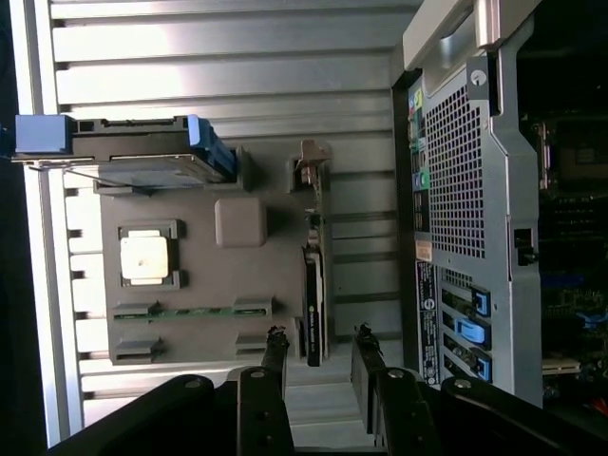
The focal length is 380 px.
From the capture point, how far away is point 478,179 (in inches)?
8.97

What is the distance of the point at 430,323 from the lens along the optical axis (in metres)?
0.351

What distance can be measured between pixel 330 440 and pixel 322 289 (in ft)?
0.604

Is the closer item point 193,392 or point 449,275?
point 193,392

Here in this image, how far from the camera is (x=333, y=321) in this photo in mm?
365

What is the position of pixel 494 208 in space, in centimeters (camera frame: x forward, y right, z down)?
(21.1, 10.9, -1.4)

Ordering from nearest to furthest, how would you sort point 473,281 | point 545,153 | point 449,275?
point 473,281 < point 449,275 < point 545,153

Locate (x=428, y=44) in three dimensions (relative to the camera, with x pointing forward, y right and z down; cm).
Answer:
(26.0, 8.8, -13.2)

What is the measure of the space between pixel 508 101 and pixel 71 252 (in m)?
0.385

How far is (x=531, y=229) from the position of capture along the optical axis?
7.82 inches

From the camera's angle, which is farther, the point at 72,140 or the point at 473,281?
the point at 473,281

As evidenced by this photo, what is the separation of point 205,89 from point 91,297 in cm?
23.0

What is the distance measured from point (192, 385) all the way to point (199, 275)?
26.8 centimetres

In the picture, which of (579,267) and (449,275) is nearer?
(449,275)

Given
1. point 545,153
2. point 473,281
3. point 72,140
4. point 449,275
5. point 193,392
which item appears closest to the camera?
point 193,392

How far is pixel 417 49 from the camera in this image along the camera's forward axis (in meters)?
0.277

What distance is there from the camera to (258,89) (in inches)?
14.10

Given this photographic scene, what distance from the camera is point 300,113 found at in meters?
0.360

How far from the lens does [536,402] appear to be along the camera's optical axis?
0.201 meters

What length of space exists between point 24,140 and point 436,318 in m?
0.340

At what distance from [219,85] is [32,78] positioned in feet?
0.587

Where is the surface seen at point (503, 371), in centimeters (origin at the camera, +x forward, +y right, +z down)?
(20.9, 11.3, 7.9)

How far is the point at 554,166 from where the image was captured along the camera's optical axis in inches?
13.65
